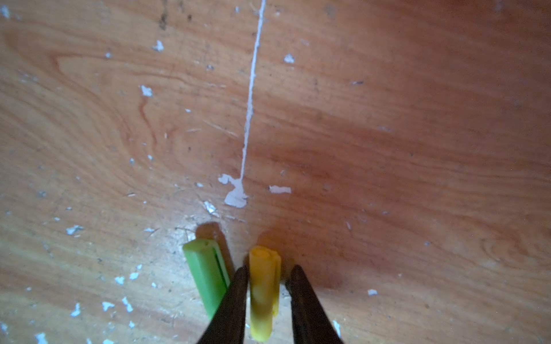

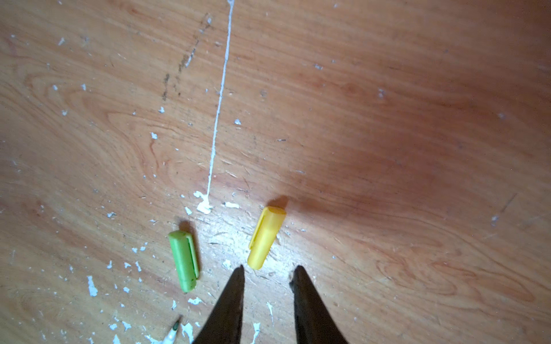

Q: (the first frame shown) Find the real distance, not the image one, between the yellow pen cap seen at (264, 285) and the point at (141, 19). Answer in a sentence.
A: The direct distance between the yellow pen cap seen at (264, 285) and the point at (141, 19) works out to 11.9 cm.
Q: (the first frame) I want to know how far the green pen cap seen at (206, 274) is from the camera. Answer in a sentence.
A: The green pen cap seen at (206, 274) has a depth from the camera of 8.8 cm.
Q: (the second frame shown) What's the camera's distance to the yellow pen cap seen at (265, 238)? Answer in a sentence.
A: The z-distance from the camera to the yellow pen cap seen at (265, 238) is 12.0 cm.
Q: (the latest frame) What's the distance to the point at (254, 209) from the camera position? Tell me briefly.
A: The scene depth at the point at (254, 209) is 13.1 cm.
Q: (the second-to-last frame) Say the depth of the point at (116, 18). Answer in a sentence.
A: The image puts the point at (116, 18) at a depth of 8.0 cm.
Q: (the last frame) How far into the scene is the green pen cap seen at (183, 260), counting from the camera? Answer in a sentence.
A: The depth of the green pen cap seen at (183, 260) is 13.8 cm.
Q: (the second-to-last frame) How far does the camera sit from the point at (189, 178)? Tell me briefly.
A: The point at (189, 178) sits 9.0 cm from the camera.
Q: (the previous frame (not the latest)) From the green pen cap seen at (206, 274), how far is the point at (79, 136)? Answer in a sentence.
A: The distance of the green pen cap seen at (206, 274) from the point at (79, 136) is about 8.3 cm.
